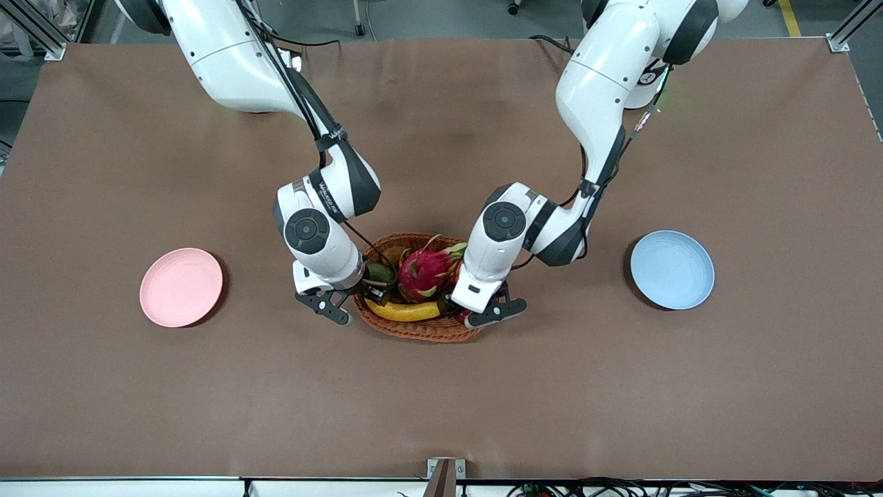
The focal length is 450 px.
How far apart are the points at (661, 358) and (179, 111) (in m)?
1.433
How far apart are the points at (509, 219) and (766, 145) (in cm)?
96.9
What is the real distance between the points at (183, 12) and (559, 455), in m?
1.031
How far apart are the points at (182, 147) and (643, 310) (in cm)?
128.1
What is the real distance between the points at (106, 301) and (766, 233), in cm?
163.8
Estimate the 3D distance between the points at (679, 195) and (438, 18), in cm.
181.7
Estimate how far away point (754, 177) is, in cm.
120.8
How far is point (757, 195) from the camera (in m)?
1.180
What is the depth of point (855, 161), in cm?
120.7
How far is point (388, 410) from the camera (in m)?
1.011
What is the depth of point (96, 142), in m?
1.266
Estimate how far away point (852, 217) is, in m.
1.153
